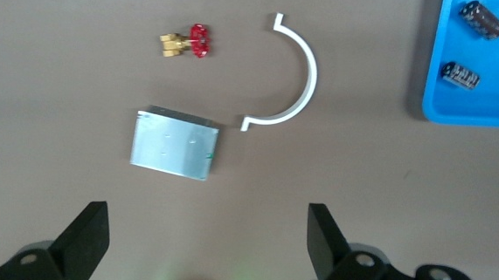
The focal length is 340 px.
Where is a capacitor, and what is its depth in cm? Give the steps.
Position in the image: (461, 75)
Edge pixels: (442, 68), (478, 84)
Apparent size = √((478 - 442)² + (84 - 68)²) = 39 px
Actual size ≈ 5.7 cm
Depth = focal length × actual size / apparent size = 340 × 5.7 / 39 = 49.7 cm
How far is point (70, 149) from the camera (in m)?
0.610
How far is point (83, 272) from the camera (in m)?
0.127
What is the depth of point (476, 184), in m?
0.597
